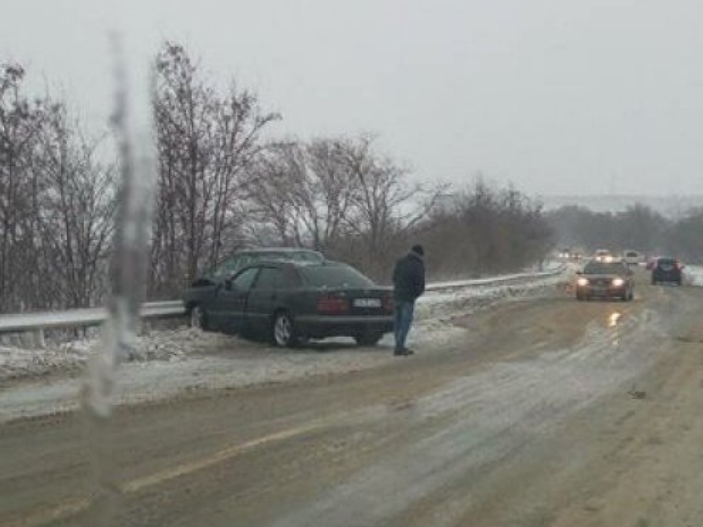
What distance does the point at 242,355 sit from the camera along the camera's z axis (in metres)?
16.3

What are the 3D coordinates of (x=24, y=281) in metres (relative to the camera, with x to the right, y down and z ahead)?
(-7.52, 0.42, 23.55)

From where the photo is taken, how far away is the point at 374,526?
19.5ft

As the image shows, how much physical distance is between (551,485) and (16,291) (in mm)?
18721

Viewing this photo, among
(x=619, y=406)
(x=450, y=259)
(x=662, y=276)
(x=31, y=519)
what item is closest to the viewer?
(x=31, y=519)

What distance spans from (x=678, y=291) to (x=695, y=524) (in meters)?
40.4

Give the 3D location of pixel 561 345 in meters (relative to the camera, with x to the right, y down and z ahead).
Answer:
(3.78, 1.48, 18.21)

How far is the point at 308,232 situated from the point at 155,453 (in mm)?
47155

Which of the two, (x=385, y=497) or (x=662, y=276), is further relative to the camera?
(x=662, y=276)

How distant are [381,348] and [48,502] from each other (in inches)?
456

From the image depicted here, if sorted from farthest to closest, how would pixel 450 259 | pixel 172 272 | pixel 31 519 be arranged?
pixel 450 259, pixel 172 272, pixel 31 519

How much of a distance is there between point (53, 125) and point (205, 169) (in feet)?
11.9

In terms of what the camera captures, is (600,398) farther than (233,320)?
No

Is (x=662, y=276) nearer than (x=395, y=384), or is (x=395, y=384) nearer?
(x=395, y=384)

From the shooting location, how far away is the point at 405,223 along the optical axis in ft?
184

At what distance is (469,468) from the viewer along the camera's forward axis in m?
7.67

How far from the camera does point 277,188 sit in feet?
138

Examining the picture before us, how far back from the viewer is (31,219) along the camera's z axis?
23.3 meters

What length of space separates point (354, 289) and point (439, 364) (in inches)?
114

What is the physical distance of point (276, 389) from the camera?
1206 cm

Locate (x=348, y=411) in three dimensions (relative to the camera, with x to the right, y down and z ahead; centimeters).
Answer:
(-3, 150, 1030)

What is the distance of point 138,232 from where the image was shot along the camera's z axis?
2.13 metres

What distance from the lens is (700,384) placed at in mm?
13181
